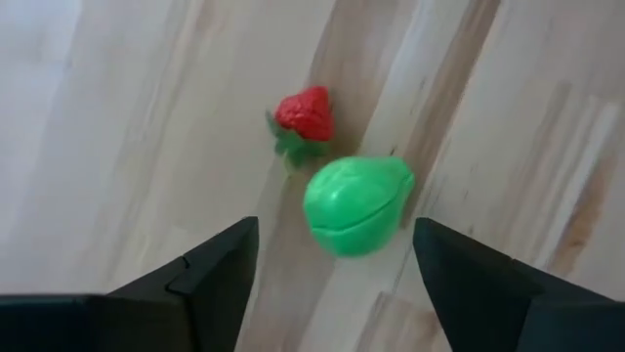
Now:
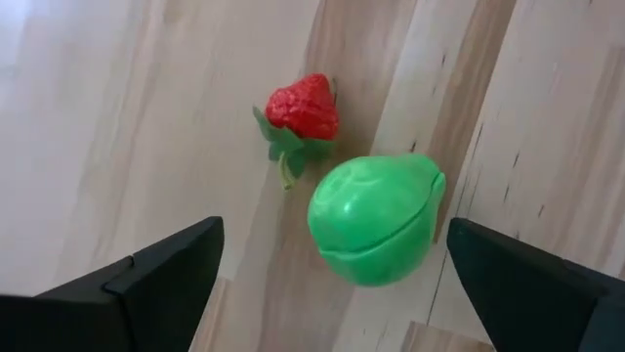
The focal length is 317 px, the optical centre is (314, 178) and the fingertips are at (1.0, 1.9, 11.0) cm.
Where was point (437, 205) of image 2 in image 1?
[404, 198]
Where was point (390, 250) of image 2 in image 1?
[364, 229]
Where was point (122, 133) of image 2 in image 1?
[153, 124]
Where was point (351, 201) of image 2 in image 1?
[337, 191]
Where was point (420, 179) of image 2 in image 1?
[391, 178]
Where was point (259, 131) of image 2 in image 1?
[268, 129]
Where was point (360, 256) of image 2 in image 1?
[342, 233]
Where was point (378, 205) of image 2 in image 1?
[358, 195]
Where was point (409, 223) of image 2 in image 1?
[380, 210]
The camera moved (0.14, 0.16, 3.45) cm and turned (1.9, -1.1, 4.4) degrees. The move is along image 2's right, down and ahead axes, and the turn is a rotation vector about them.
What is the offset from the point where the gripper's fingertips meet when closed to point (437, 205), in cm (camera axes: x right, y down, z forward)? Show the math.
Same point in image 1: (404, 198)
Lens distortion: small
With the camera's turn undone = (404, 198) rotated by (-1.9, 1.1, -4.4) degrees = (413, 201)
Disparity in x = 413 - 437 = -24 px
Pixels from centre = 413 - 314 = 99 px
Depth = (focal length * move right - pixels from centre * move ahead) / disparity = (317 * 0.14 - 99 * 3.45) / (-24) = (44.38 - 341.55) / (-24) = -297.17 / (-24) = 12.4 cm
Right of the camera = (x - centre x) * depth / focal length = (437 - 314) * 12.4 / 317 = 4.8 cm
Down from the camera = (y - centre y) * depth / focal length = (205 - 178) * 12.4 / 317 = 1.1 cm
Offset = (right, down, depth) - fingertips = (4.8, 1.1, 12.4) - (1.0, 1.9, 11.0) = (3.8, -0.8, 1.4) cm
Between the fingers? no
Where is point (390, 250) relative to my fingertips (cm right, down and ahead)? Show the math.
Same point in image 1: (364, 229)
Lens distortion: small
With the camera's turn undone = (364, 229) rotated by (-1.9, 1.1, -4.4) degrees = (375, 236)
Disparity in x = 375 - 390 = -15 px
Pixels from centre = 375 - 314 = 61 px
Depth = (focal length * move right - pixels from centre * move ahead) / disparity = (317 * 0.14 - 61 * 3.45) / (-15) = (44.38 - 210.45) / (-15) = -166.07 / (-15) = 11.1 cm
Right of the camera = (x - centre x) * depth / focal length = (390 - 314) * 11.1 / 317 = 2.7 cm
Down from the camera = (y - centre y) * depth / focal length = (250 - 178) * 11.1 / 317 = 2.5 cm
Offset = (right, down, depth) - fingertips = (2.7, 2.5, 11.1) - (1.0, 1.9, 11.0) = (1.7, 0.6, 0.1) cm
Between the fingers? yes
